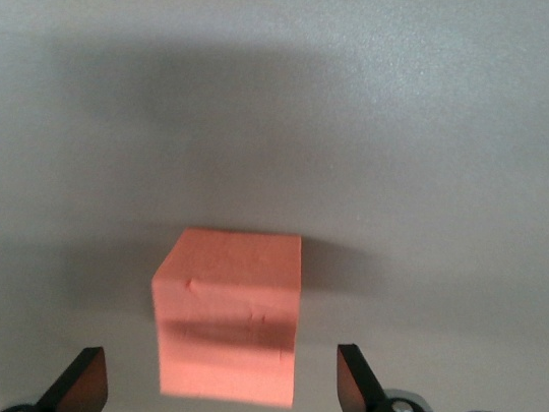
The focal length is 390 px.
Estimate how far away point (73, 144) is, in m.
0.215
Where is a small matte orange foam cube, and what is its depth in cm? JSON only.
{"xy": [227, 287], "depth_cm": 16.6}
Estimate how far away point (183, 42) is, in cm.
19.1
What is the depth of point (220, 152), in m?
0.207
